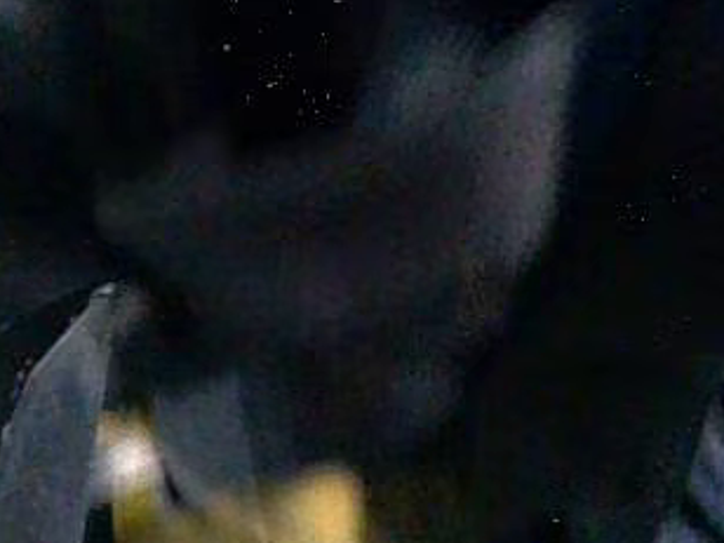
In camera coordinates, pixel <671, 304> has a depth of 3.4 in.
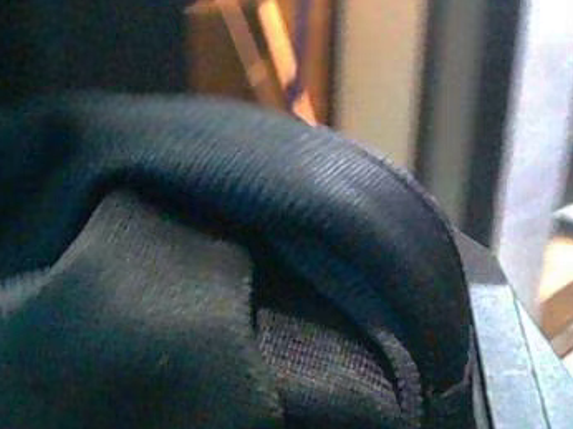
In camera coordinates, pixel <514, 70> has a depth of 40.7 in.
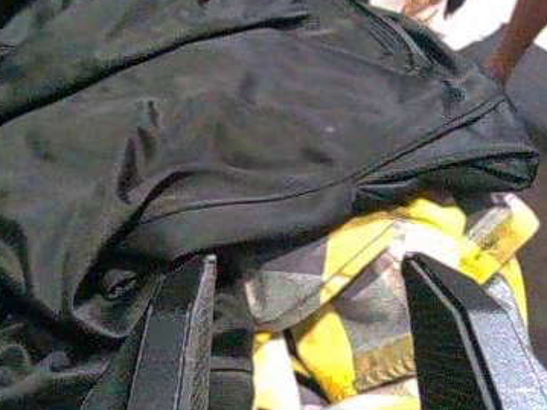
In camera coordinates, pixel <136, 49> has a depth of 13.7 in.
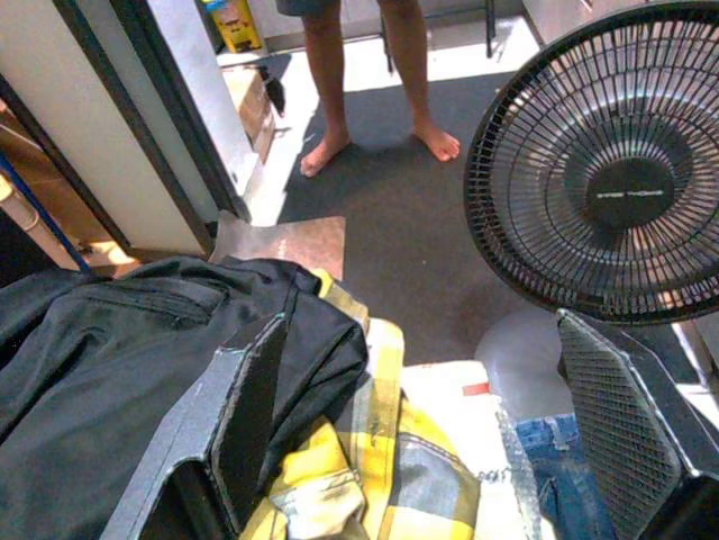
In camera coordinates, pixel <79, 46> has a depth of 32.8 in.
